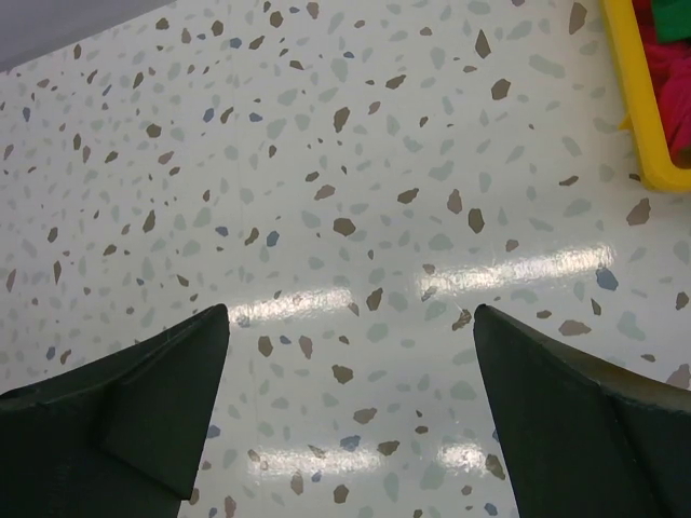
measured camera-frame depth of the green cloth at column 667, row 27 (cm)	25.9
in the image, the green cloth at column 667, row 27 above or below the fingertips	above
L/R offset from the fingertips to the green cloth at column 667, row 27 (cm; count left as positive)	-19.5
